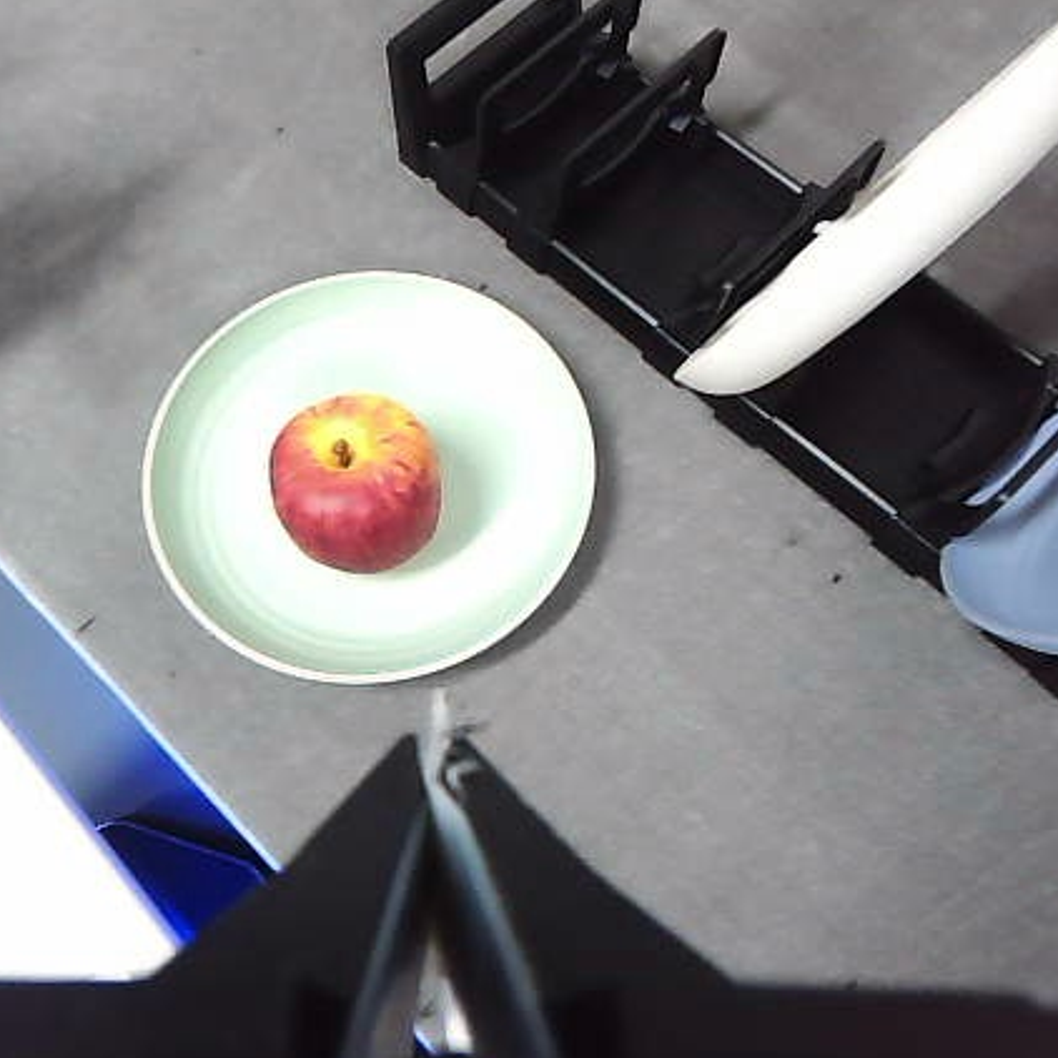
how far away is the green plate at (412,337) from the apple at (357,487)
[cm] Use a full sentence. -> The direct distance between the apple at (357,487) and the green plate at (412,337) works out to 12.1 cm.
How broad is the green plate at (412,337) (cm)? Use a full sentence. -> The breadth of the green plate at (412,337) is about 19.8 cm.
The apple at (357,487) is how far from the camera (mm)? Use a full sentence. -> The distance between the lens and the apple at (357,487) is 446 mm.
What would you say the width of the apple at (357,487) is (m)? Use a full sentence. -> The real width of the apple at (357,487) is roughly 0.068 m.
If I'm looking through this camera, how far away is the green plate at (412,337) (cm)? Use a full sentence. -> The green plate at (412,337) is at a depth of 53.7 cm.
